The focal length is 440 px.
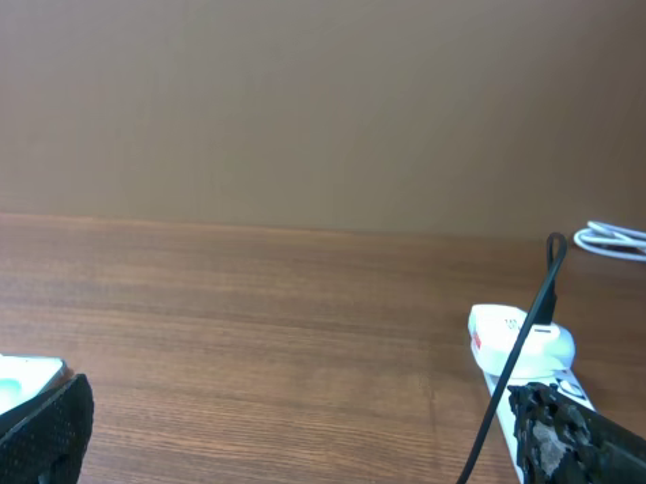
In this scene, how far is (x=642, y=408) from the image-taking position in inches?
13.88

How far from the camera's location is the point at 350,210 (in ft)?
2.073

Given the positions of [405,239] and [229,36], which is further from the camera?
[405,239]

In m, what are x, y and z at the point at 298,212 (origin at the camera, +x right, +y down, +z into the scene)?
(-0.036, -0.042, 0.639)

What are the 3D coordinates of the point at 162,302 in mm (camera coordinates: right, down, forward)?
(-169, 64, 459)

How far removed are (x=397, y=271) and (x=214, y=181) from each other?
28.8cm

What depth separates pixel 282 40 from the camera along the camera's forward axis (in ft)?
1.771

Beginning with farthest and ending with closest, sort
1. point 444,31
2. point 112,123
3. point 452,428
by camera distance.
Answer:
point 112,123 → point 444,31 → point 452,428

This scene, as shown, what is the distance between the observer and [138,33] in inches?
21.48

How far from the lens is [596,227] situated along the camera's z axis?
617mm

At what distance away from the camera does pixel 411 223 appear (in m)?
0.636

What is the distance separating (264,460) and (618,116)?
570 millimetres

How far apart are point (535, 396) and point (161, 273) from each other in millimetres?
481

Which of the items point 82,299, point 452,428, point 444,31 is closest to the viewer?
point 452,428

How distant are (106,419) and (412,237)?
0.447 m

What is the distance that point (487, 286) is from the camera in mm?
517

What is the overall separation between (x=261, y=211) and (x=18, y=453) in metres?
0.579

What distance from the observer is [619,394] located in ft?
1.198

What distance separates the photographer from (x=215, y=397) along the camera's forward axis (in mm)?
343

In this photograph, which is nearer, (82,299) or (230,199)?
(82,299)

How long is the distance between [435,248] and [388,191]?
101mm

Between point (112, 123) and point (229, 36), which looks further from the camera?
point (112, 123)

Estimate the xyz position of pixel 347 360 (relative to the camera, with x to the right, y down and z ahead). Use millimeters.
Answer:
(21, 104, 388)
